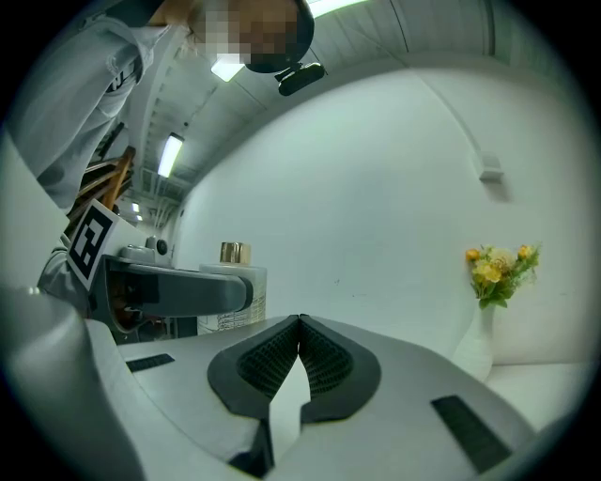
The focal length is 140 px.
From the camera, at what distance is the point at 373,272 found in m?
0.384

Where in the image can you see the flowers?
(498,268)

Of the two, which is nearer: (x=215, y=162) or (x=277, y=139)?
(x=277, y=139)

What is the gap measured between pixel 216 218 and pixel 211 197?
372mm

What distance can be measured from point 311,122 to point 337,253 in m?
0.769

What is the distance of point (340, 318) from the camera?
15.85 inches

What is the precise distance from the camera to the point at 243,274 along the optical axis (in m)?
0.109

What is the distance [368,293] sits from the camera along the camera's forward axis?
37.7 cm

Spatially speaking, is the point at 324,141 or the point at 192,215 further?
the point at 192,215

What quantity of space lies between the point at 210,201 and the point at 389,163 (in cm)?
147.5

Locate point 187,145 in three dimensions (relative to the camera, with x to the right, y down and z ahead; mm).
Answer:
(-1616, -1363, 1458)

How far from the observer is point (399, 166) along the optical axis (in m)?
0.393

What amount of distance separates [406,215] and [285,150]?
2.361 ft

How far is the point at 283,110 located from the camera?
3.031 ft

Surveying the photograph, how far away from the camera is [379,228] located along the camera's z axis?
399 millimetres

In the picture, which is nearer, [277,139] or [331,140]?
[331,140]

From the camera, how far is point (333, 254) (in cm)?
46.4

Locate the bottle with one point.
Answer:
[258,287]

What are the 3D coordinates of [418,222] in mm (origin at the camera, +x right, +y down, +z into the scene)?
(333, -56, 339)
